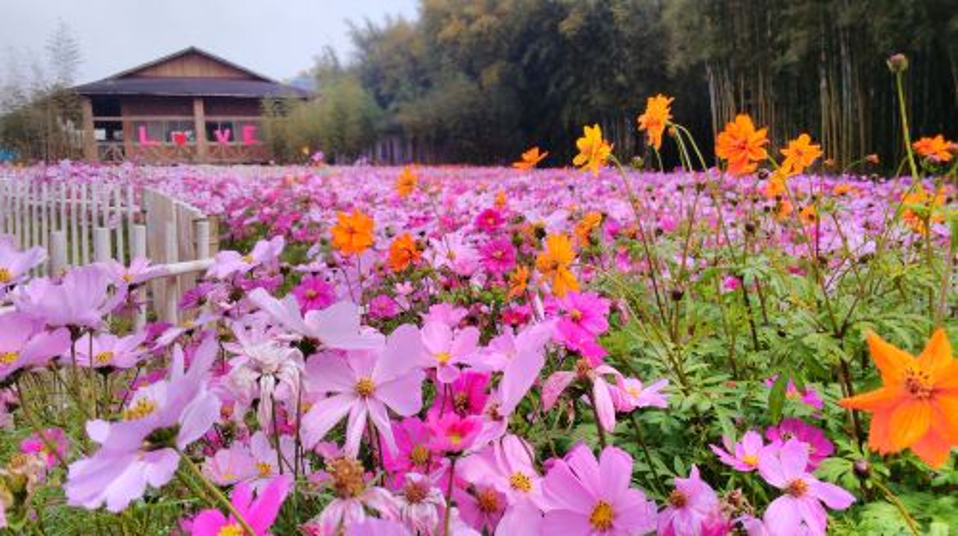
Prompt: Pixel [384, 395] is how far from the camera? Answer in inches. Number only.
Response: 40.3

Prompt: Find the depth of the orange cosmos flower near [558, 265]. Answer in inches. Number only.
Response: 41.7

Prompt: What's the z-distance of pixel [393, 387] from the camera? Answer in inches. Number only.
Response: 40.3

Prompt: What's the camera depth reading for pixel [560, 267]? Answer in inches. Number only.
Response: 41.7

Prompt: What's the distance to pixel [380, 389] from the camera position? Answer in inches. Number only.
Response: 40.4

Prompt: What is the distance between the orange cosmos flower near [558, 265] and pixel [393, 387], measured point to point? Answer in inches. Number only.
Response: 7.1

Prompt: How long would a straight line from pixel [560, 267] to pixel [384, 395] be? Answer in inches. Number only.
Response: 7.5

